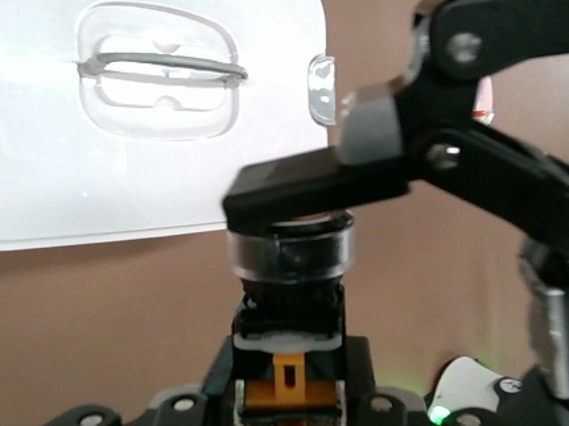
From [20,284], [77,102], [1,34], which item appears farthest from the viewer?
[20,284]

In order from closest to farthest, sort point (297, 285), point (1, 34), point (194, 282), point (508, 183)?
point (508, 183) → point (297, 285) → point (1, 34) → point (194, 282)

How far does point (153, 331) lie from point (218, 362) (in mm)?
430

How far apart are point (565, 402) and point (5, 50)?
341 mm

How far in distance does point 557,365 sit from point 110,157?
1.035ft

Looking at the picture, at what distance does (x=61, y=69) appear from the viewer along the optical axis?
33.8cm

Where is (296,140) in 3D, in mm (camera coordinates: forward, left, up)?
(468, -12, 67)

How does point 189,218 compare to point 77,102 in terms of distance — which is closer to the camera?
point 77,102

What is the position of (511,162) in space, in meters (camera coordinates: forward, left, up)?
(0.098, -0.045, 0.010)

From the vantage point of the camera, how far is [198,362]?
1.918 feet

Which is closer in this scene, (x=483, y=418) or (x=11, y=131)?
(x=483, y=418)

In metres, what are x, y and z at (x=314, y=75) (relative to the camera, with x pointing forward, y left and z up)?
(0.478, -0.029, 0.130)

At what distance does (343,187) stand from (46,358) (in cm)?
46.8

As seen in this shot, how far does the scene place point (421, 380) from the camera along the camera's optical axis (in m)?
0.831

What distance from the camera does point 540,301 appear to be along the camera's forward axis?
111 mm

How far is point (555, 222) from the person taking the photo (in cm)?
9.9

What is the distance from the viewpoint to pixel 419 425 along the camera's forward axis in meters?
0.117

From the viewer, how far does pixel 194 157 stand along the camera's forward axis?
401 millimetres

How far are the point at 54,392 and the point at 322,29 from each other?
423 mm

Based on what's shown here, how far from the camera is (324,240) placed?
0.117 metres

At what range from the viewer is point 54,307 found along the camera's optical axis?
0.492 m

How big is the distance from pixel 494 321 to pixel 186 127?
0.784 metres

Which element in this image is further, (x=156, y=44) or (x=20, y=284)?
(x=20, y=284)
